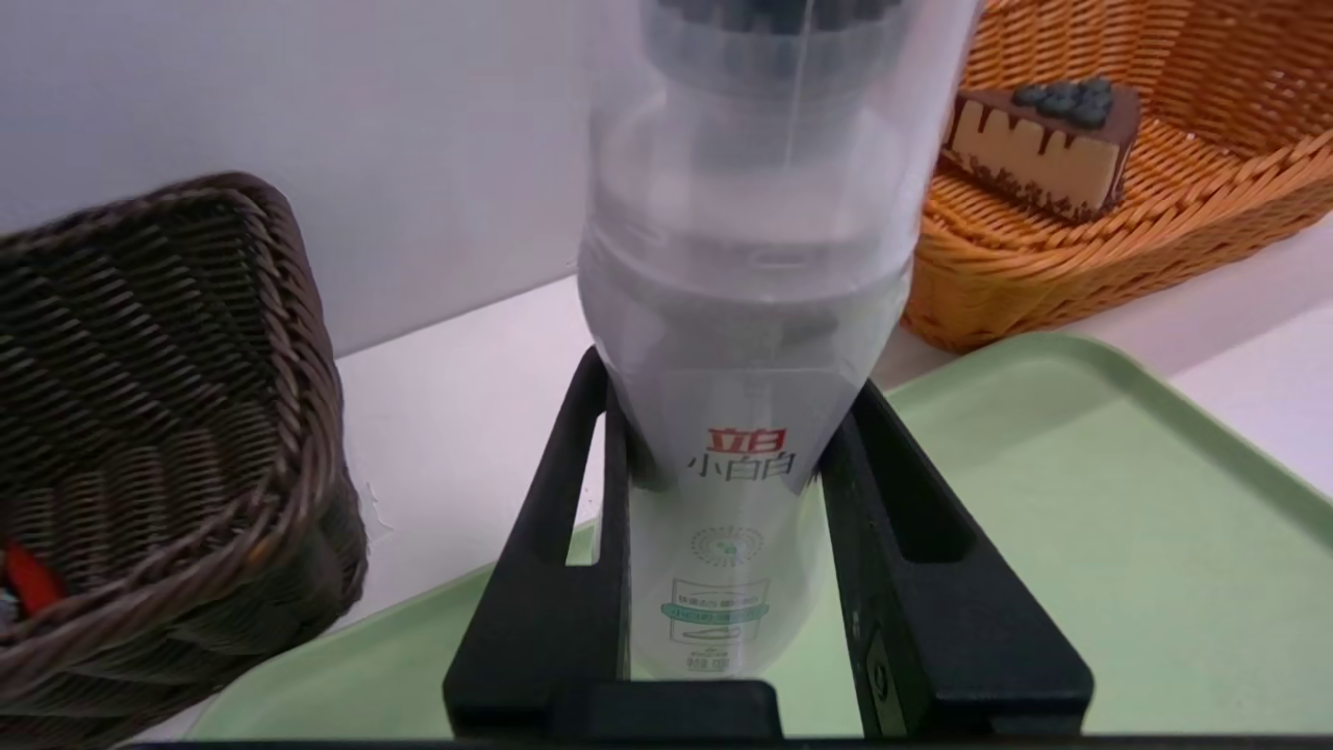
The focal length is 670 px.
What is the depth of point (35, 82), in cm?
23.6
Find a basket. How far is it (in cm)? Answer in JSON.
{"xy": [178, 498], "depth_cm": 28.3}
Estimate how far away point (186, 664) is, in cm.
20.2
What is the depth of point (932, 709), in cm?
7.9
